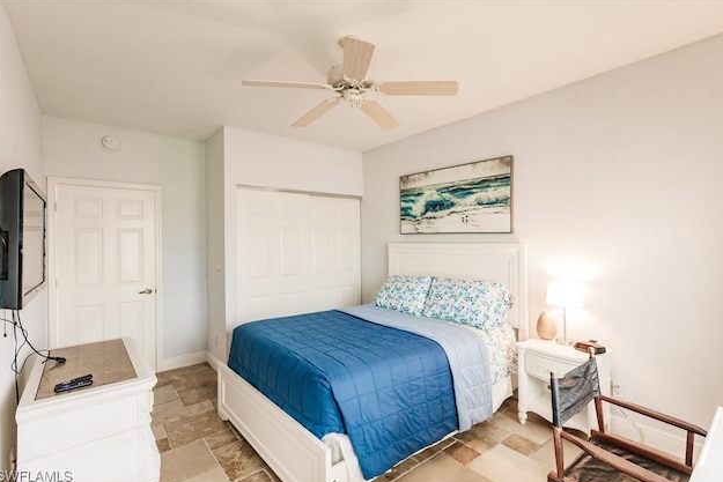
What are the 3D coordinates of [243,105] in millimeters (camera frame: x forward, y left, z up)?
(3027, 1026, 1175)

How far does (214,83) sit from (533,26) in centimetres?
217

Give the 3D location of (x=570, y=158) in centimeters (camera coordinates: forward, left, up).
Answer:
(274, -165, 65)

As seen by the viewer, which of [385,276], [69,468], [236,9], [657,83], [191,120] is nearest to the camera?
[69,468]

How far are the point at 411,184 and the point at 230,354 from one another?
2.55 metres

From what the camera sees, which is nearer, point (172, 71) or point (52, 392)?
point (52, 392)

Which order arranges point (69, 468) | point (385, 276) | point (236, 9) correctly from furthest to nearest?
point (385, 276) → point (236, 9) → point (69, 468)

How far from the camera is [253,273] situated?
3.78 metres

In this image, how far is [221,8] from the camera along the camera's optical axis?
1790mm

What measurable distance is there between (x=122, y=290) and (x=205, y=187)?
139 cm

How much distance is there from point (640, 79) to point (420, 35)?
5.26 feet

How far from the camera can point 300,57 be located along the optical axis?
2233 mm

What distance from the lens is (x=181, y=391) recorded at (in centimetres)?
329

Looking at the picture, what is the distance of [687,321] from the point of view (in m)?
2.22

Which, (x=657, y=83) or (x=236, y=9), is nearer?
(x=236, y=9)

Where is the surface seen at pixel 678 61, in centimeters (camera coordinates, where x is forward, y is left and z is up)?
(223, -203, 115)

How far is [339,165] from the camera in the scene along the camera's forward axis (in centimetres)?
441

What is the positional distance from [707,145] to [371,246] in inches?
127

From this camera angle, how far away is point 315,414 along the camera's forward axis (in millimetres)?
1845

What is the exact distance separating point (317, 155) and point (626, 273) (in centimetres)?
323

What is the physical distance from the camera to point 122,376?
1.77 metres

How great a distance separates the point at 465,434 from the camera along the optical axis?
2.52 metres

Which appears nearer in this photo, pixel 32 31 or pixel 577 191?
pixel 32 31
